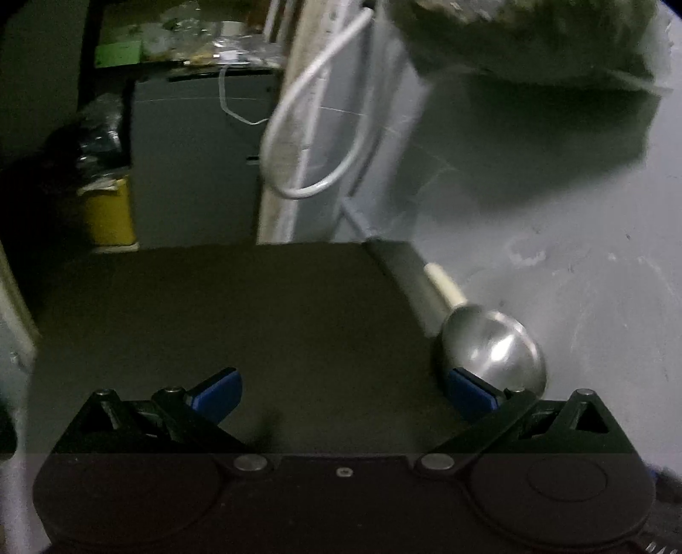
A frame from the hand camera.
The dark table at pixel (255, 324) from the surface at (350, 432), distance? About 132mm
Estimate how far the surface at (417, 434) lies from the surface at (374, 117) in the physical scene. About 506mm
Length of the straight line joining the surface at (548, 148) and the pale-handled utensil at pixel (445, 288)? About 215mm
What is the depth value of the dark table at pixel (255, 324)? About 292mm
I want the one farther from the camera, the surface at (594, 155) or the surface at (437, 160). The surface at (437, 160)
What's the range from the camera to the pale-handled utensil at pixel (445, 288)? About 393mm
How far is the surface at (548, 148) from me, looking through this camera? About 254mm
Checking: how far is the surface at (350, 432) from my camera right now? About 236mm
